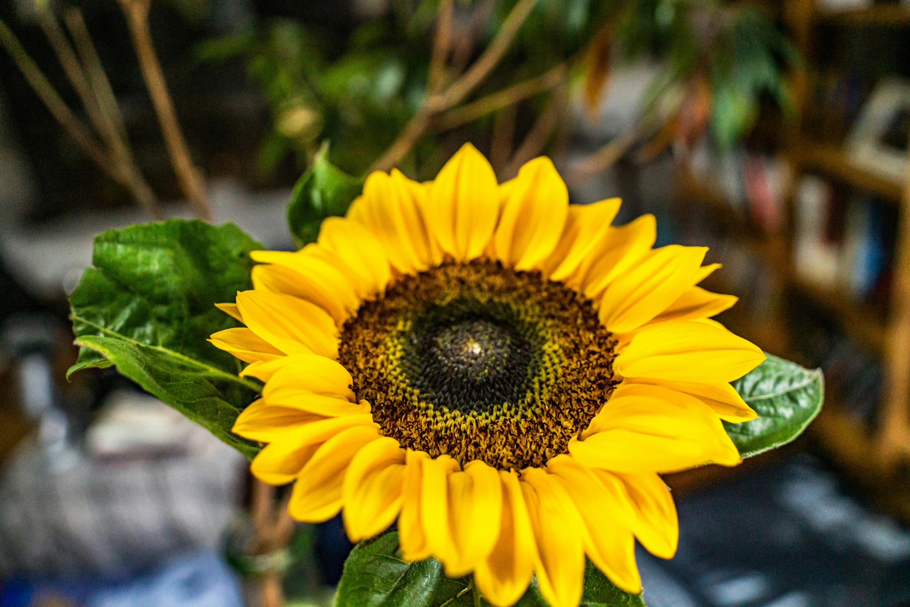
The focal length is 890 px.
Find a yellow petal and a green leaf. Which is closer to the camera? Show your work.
Yellow petal: pixel (653, 433), depth ≈ 21.0 cm
Green leaf: pixel (169, 316), depth ≈ 23.9 cm
Depths: 21.0 < 23.9
Closer to the camera: yellow petal
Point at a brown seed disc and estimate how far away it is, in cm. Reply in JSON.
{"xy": [480, 364], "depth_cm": 25.6}
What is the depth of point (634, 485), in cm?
20.8
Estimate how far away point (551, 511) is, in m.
0.206
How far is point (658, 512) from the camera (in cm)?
20.4
